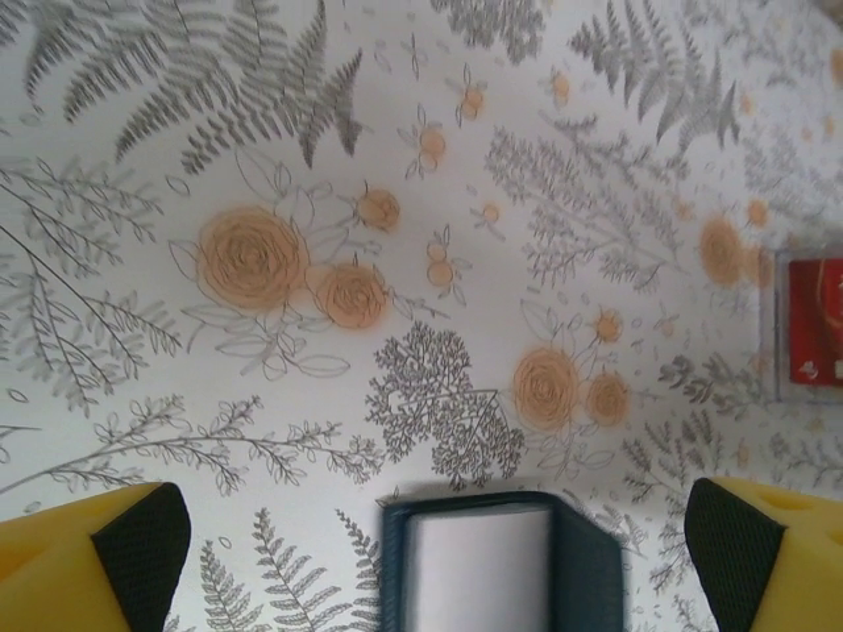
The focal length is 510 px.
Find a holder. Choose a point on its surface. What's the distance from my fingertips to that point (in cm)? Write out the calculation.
Where the fingertips would meet: pixel (435, 504), depth ≈ 9.4 cm
Holder: pixel (586, 566), depth ≈ 21.0 cm
Ahead = object depth − fingertip depth = 21.0 − 9.4 = 11.6 cm
Right of the fingertips ≈ 6.5 cm
Down from the fingertips ≈ 6.9 cm
Distance = √(ahead² + right² + down²) = √(11.6² + 6.5² + 6.9²) = 15.0 cm
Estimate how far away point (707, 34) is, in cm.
35.2
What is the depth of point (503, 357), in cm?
24.0
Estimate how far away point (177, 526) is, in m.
0.090
